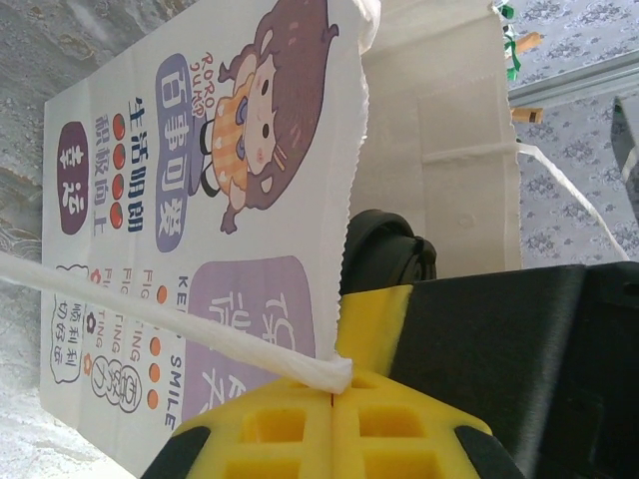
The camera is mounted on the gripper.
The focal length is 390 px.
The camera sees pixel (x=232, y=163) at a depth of 13.2 centimetres.
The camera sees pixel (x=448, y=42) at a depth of 20.5 centimetres.
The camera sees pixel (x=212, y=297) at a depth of 13.2 centimetres.
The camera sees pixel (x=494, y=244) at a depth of 19.2 centimetres.
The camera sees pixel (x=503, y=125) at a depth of 19.1 centimetres.
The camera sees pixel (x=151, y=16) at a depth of 34.1 centimetres.
